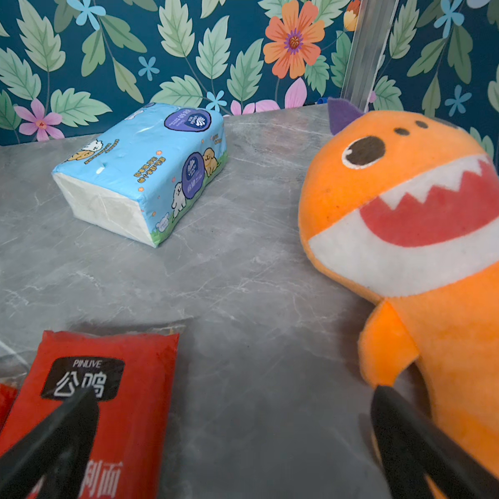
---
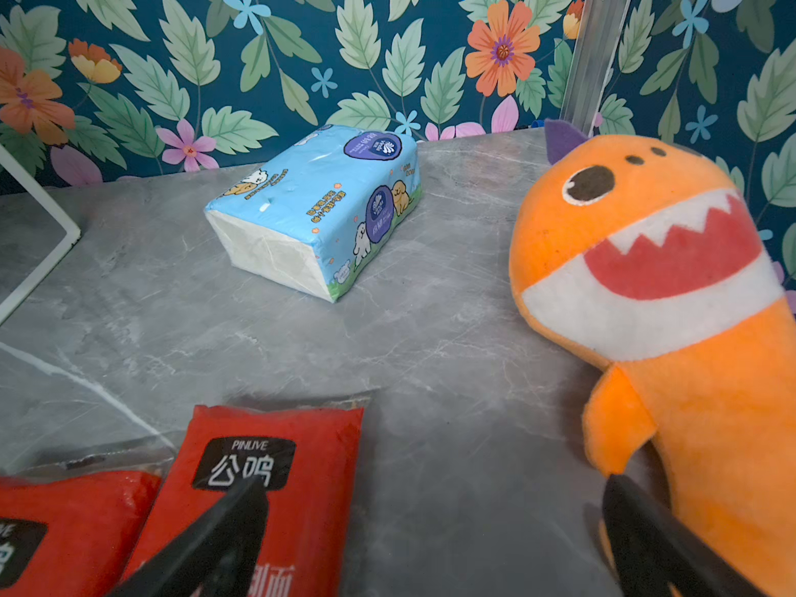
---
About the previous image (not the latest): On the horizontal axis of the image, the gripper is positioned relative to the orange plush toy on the left.
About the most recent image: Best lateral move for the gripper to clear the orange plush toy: left.
